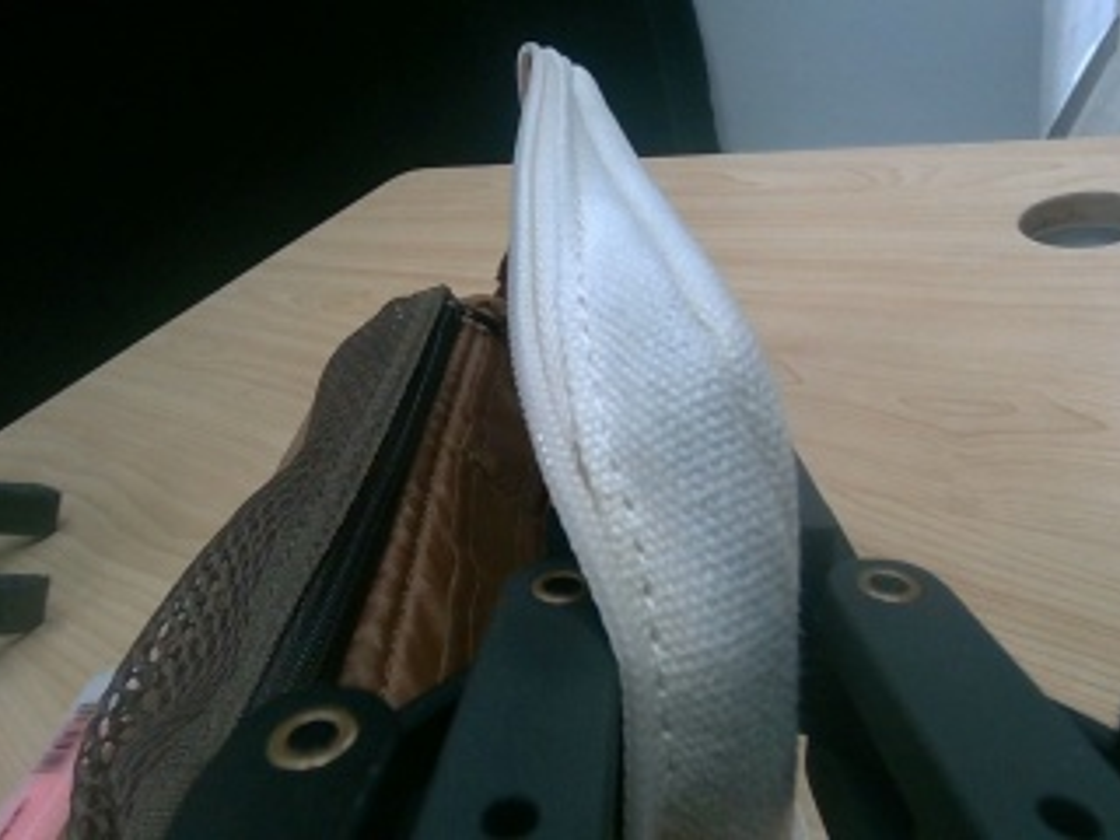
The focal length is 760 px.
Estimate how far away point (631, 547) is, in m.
0.068
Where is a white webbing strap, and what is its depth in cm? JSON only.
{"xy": [649, 397], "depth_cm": 7.2}
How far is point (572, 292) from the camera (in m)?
0.075
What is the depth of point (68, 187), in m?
0.695
